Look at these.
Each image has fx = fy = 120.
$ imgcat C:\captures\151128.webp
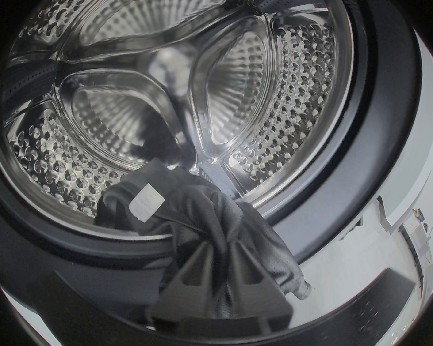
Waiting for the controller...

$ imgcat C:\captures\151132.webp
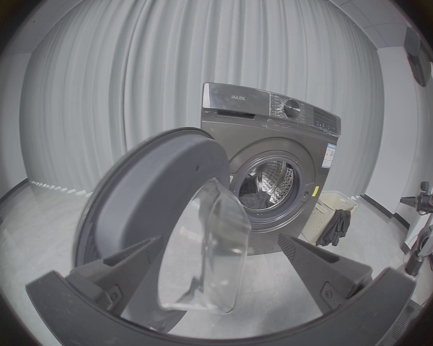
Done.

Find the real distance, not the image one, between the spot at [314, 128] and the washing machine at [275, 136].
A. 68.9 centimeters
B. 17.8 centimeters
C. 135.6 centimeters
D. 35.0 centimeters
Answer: B
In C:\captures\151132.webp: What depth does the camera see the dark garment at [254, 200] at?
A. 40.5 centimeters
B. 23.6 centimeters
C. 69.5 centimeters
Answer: C
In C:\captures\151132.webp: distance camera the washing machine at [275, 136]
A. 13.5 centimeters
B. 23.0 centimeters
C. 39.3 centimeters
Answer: C
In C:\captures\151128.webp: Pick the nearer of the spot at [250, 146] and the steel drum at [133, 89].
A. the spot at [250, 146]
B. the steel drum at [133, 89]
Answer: B
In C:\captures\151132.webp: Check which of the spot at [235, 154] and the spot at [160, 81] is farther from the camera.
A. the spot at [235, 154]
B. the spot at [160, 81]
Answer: B
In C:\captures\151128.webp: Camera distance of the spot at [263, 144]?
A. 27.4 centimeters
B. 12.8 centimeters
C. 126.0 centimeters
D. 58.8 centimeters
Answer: A
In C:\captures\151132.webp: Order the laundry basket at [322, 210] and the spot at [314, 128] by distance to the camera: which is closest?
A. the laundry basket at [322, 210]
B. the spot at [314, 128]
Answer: B
